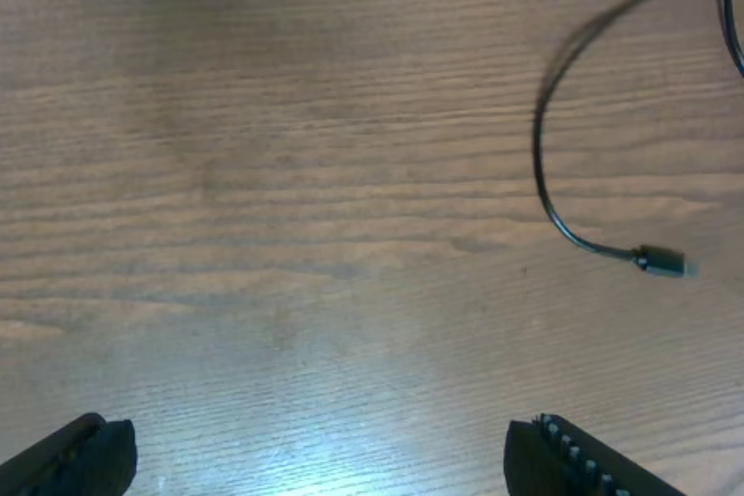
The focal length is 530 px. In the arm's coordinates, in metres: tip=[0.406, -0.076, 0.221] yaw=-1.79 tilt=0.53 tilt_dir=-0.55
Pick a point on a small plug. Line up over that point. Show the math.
Small plug: pixel (660, 261)
Where the gripper would land: (250, 331)
Error right in the image ≈ 0.285 m
Error up in the image ≈ 0.046 m
Image right, in the arm's axes = (cos(yaw), sin(yaw)) = (cos(-1.79), sin(-1.79)) = (-0.217, -0.976)
Image up, in the arm's axes = (-sin(yaw), cos(yaw)) = (0.976, -0.217)
Move = error right · image right + error up · image up = 0.285 · (-0.217, -0.976) + 0.046 · (0.976, -0.217) = (-0.017, -0.288) m
Goal = tip + move = (0.406, -0.076) + (-0.017, -0.288) = (0.389, -0.364) m
Distance to move = √((-0.017)² + (-0.288)²) = 0.289 m
Already lined up (within 0.02 m)? 0.289 ≥ 0.02, so no
